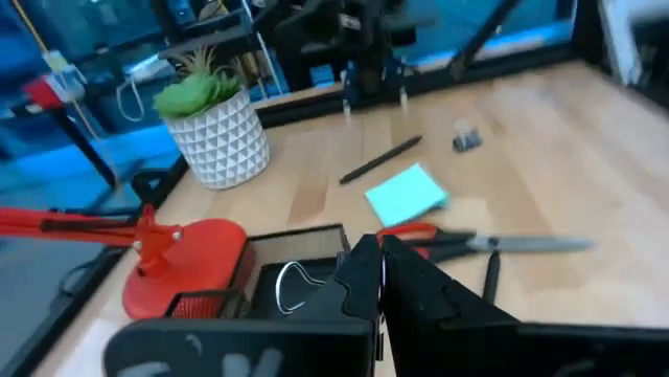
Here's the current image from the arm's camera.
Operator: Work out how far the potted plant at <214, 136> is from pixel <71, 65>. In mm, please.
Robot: approx. 2284 millimetres
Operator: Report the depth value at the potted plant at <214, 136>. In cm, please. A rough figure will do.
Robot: approx. 48 centimetres
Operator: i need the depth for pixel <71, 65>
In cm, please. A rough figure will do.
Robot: approx. 208 centimetres
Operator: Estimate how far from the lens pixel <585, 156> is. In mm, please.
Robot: approx. 383 millimetres
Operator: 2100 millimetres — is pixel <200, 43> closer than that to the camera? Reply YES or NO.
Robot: YES
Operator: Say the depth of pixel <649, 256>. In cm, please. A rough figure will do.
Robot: approx. 27 centimetres
